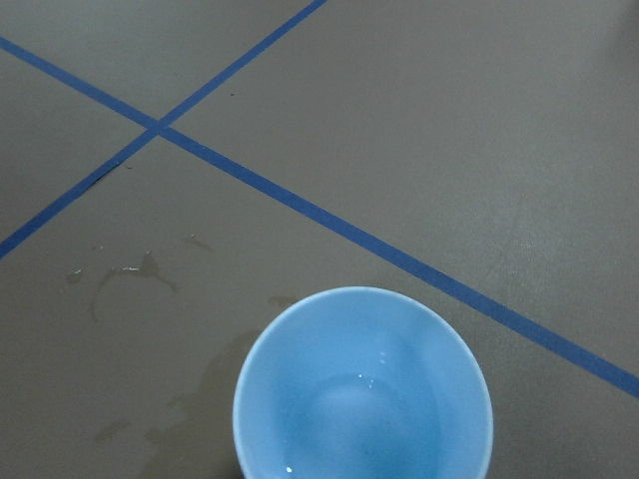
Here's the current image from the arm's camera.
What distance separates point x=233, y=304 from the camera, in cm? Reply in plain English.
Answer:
Measured from the camera, point x=233, y=304 is 24.7 cm away.
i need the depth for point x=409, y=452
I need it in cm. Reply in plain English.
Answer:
The distance from the camera to point x=409, y=452 is 19.6 cm.
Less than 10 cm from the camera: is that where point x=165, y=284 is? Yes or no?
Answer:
No.
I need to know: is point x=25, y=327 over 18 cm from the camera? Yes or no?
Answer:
Yes.
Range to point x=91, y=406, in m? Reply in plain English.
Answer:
Point x=91, y=406 appears at a camera distance of 0.219 m.
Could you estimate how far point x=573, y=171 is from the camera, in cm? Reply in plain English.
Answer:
Point x=573, y=171 appears at a camera distance of 29.4 cm.
